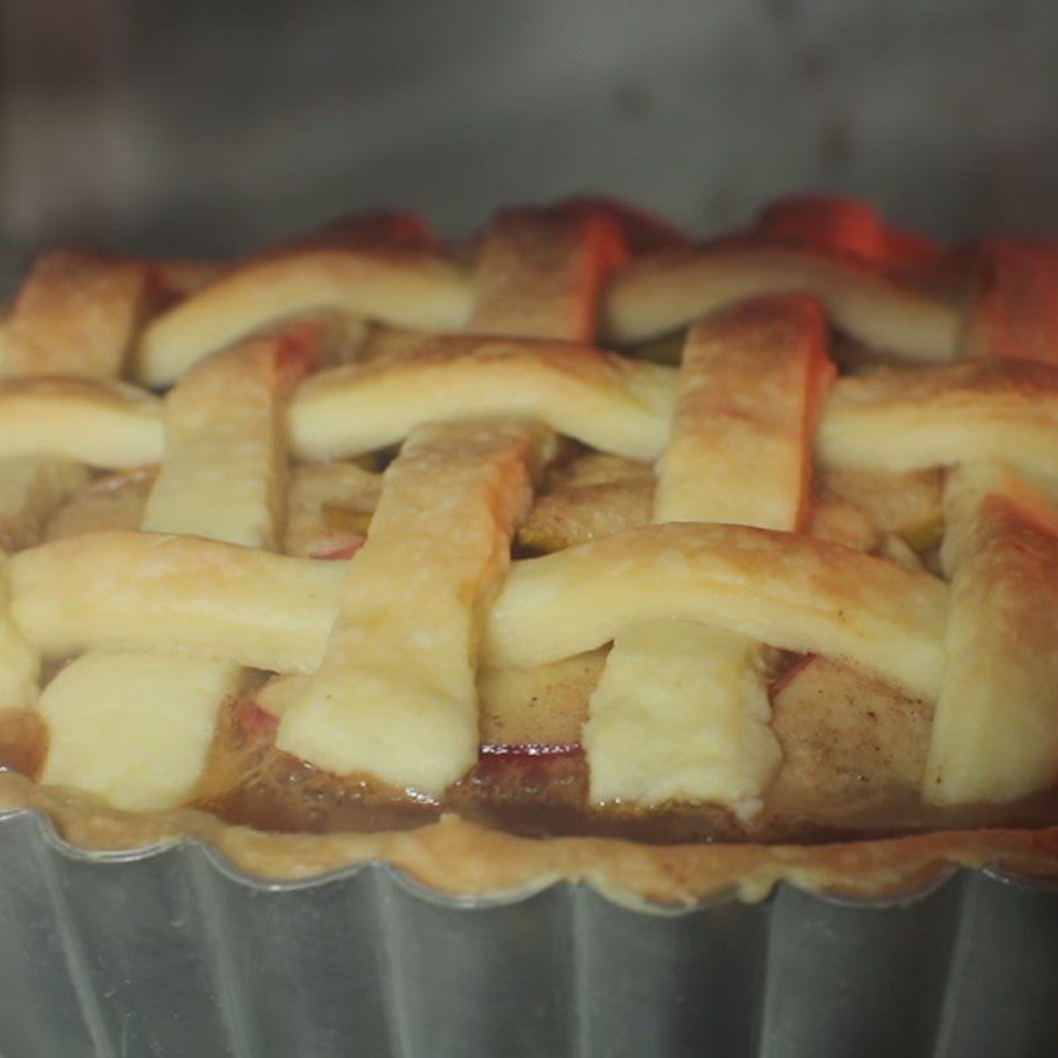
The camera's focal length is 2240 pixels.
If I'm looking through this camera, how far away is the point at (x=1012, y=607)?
It's roughly 26.7 centimetres from the lens.
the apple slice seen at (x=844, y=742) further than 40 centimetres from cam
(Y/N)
N.
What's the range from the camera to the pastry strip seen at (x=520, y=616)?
Its depth is about 27.7 centimetres.
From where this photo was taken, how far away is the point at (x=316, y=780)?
I'd say 26.8 centimetres.
